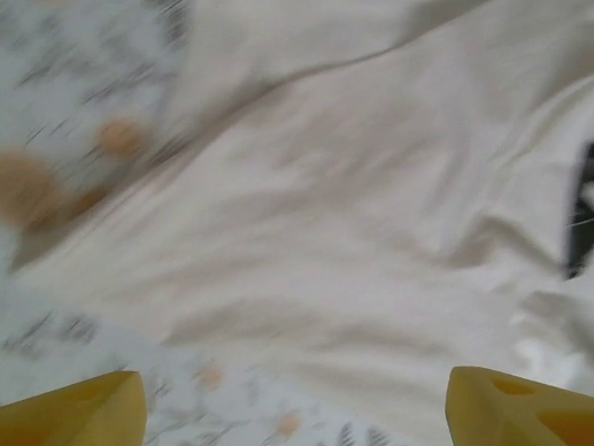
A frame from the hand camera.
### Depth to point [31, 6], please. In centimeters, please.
18.6 cm.

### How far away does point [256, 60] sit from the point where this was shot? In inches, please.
8.0 in.

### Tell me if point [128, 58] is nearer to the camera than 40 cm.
Yes.

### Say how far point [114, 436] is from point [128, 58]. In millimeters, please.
167 mm.

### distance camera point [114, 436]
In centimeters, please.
7.9 cm.

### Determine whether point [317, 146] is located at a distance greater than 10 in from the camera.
No.

